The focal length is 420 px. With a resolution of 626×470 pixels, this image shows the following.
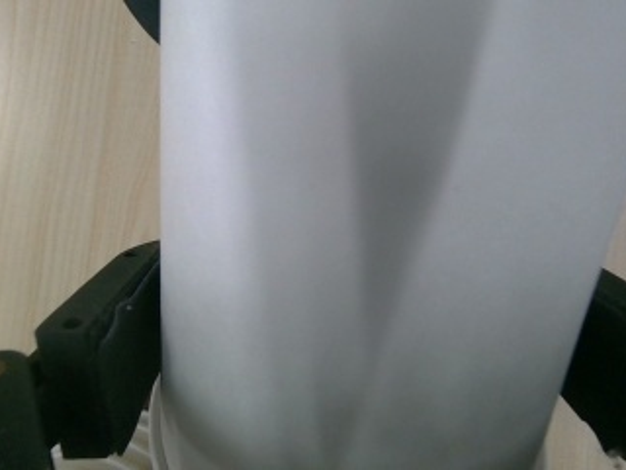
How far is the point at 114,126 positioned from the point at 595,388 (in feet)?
0.772

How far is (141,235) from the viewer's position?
0.726ft

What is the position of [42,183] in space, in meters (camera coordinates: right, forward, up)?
(-0.150, 0.228, 0.029)

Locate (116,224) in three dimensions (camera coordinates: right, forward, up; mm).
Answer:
(-105, 223, 6)

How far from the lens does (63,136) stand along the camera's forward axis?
0.750 ft

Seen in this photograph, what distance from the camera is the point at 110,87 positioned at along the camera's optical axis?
0.228 metres

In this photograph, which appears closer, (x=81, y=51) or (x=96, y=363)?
(x=96, y=363)

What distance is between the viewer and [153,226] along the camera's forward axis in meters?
0.221

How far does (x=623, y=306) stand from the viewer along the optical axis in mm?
63

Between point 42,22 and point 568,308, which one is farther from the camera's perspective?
point 42,22

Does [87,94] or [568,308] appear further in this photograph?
[87,94]

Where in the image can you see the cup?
(394, 226)

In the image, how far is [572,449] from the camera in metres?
0.195

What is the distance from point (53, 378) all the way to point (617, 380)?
84 mm

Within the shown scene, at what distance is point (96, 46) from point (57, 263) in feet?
0.400

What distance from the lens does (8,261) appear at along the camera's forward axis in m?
0.227

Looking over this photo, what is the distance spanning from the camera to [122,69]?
8.97 inches
